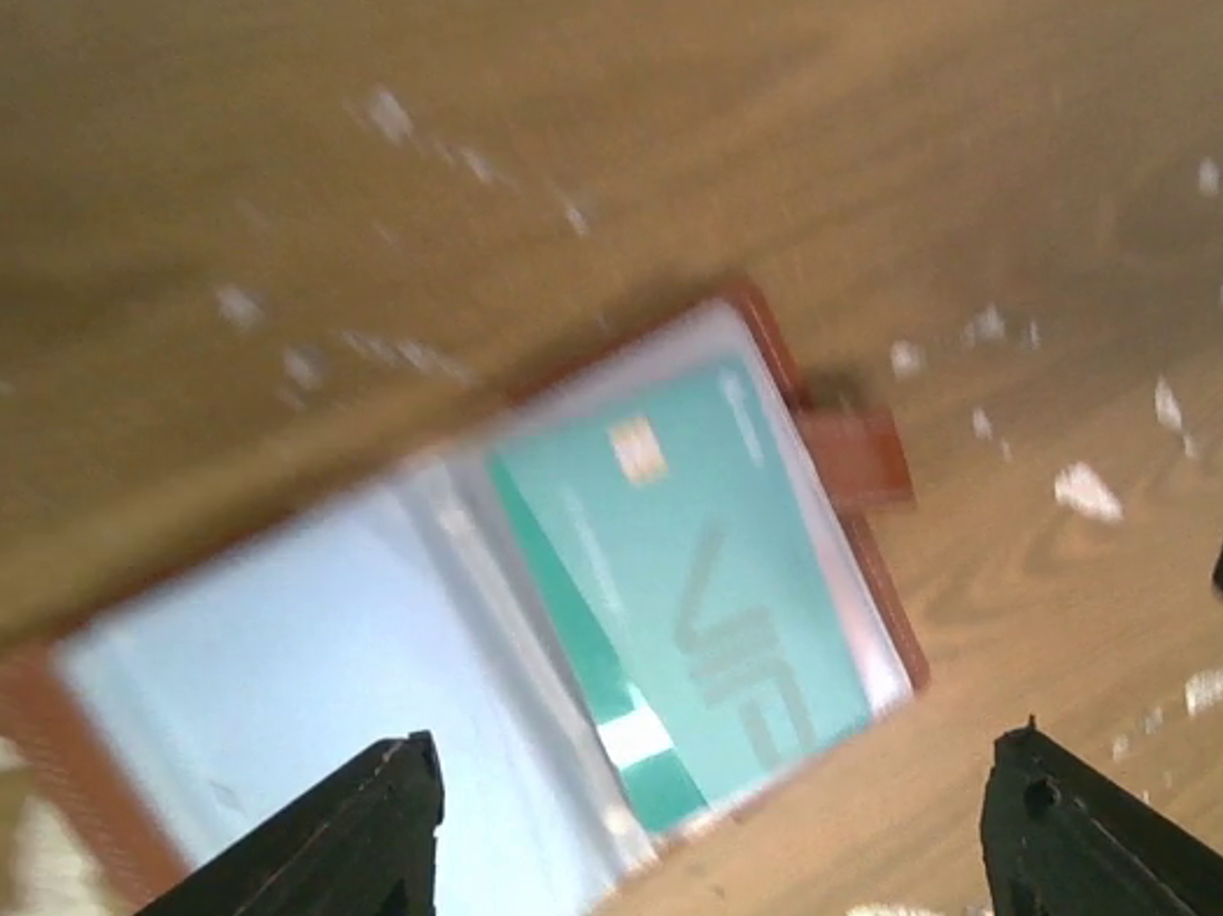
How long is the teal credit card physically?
about 8.5 centimeters
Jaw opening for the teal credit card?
about 5.5 centimeters
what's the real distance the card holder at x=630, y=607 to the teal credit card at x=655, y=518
about 1.8 centimeters
